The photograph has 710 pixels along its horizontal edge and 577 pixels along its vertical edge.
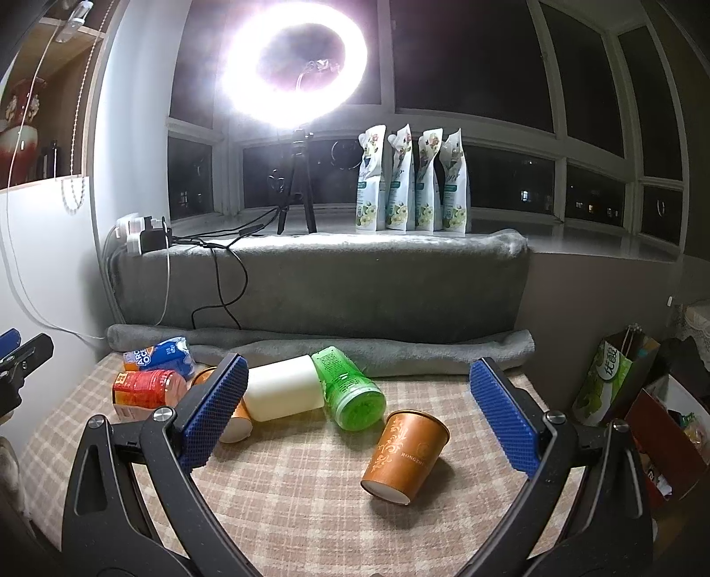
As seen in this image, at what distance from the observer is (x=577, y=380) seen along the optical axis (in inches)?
18.68

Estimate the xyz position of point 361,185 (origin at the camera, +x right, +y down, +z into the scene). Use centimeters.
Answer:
(0.9, -19.9, 54.9)

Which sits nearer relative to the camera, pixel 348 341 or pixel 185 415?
pixel 185 415

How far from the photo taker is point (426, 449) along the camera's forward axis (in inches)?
8.42

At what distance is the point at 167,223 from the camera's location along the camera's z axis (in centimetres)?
68.8

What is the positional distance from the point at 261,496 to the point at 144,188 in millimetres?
773

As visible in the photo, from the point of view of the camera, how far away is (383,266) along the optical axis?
15.81 inches

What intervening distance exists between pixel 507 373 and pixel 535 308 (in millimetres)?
133

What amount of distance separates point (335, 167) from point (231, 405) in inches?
44.95

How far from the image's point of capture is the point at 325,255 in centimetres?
40.0

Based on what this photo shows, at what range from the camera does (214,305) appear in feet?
1.413

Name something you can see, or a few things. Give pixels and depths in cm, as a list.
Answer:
- orange paper cup [406, 455]: 20.6 cm
- grey rolled blanket [400, 346]: 39.6 cm
- green container [353, 393]: 28.6 cm
- checked tablecloth [311, 502]: 20.3 cm
- white container [284, 393]: 29.7 cm

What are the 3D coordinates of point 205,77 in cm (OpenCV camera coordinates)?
(-64.9, -87.3, 79.0)

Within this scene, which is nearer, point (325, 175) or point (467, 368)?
point (467, 368)

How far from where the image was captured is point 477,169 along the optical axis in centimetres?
106.0

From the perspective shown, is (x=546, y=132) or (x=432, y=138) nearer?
(x=432, y=138)

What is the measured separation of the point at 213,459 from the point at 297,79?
621 mm

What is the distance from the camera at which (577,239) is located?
1.891 feet
